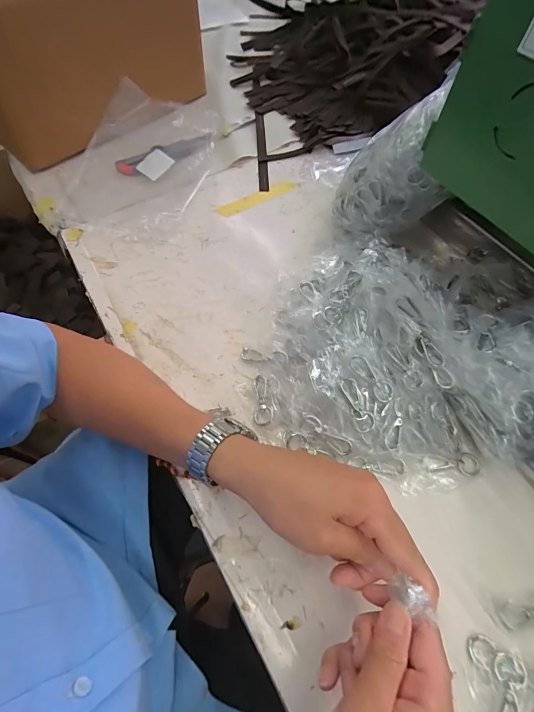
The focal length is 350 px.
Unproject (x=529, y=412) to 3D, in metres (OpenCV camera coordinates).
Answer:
(0.240, 0.052, 0.323)

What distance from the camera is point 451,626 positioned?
30.3cm

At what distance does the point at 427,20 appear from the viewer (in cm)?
64.1

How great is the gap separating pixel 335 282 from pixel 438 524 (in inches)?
10.56

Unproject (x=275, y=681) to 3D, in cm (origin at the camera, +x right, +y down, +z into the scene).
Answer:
(0.7, 26.0, 28.2)

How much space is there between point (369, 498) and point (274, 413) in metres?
0.146

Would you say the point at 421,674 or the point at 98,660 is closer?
the point at 421,674

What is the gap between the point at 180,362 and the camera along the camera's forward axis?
1.347ft

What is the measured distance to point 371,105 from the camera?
603 millimetres

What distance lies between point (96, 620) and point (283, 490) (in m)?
0.168

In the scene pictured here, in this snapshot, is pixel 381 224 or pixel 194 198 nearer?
pixel 381 224

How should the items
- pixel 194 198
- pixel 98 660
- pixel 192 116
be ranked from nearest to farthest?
pixel 98 660, pixel 194 198, pixel 192 116

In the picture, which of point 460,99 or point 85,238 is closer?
point 460,99

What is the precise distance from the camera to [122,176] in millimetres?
555

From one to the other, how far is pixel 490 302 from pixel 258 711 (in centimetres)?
52.2

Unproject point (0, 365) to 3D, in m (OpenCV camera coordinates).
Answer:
(-0.203, 0.007, 0.269)

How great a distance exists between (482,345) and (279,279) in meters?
0.243

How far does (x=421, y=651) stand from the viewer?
0.744 feet

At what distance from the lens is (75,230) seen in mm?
503

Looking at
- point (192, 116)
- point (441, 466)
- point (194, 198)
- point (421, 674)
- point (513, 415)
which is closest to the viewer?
point (421, 674)

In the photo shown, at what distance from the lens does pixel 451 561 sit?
32.5 centimetres

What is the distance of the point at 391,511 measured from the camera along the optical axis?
0.257 metres

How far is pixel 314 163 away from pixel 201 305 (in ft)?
1.044
